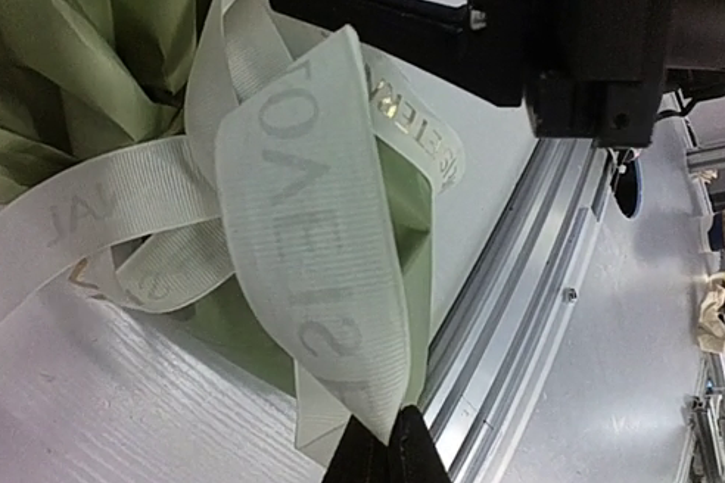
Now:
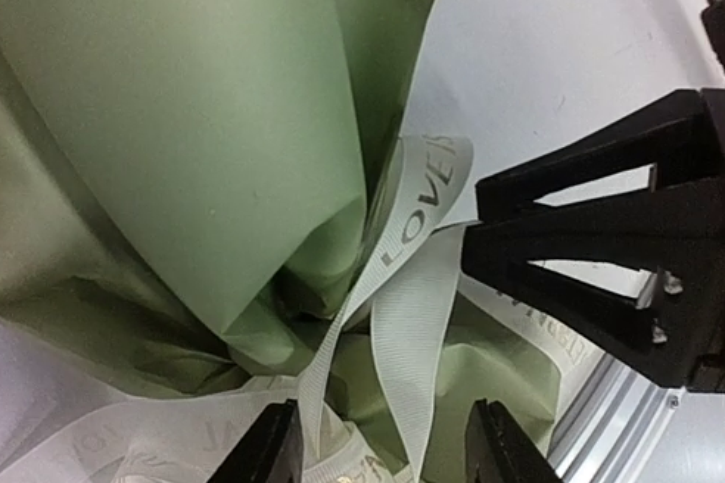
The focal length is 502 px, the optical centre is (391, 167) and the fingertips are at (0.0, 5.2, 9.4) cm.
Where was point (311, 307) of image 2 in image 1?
[154, 73]
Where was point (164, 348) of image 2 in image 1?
[2, 136]
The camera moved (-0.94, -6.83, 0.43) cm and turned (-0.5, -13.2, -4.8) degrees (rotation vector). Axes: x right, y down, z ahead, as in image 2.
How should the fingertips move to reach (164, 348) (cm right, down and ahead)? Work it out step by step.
Match in image 1: (2, 136)
Lens distortion: too large to triangulate
Depth ~ 13.0 cm
Right of the camera ~ -6.6 cm
Down from the camera ~ 5.3 cm
From the fingertips = (right, down, depth) - fingertips = (-6.6, 5.3, 13.0) - (0.0, 5.2, 9.4) = (-6.6, 0.1, 3.6) cm
Would closing now pinch that exact spot? no
